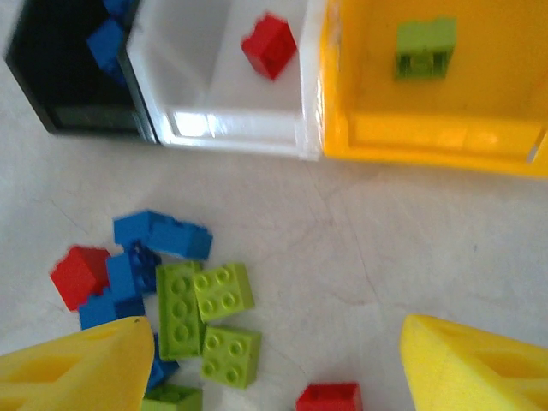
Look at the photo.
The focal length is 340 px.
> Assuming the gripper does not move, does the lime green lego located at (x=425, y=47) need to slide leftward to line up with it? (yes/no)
yes
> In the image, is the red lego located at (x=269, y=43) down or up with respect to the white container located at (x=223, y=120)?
up
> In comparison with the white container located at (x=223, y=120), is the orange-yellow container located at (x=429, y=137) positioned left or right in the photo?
right
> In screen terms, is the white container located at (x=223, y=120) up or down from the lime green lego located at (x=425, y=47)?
down
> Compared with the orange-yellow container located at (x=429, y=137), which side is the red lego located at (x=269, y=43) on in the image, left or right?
left
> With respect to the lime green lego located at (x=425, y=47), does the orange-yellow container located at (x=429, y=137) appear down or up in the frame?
down
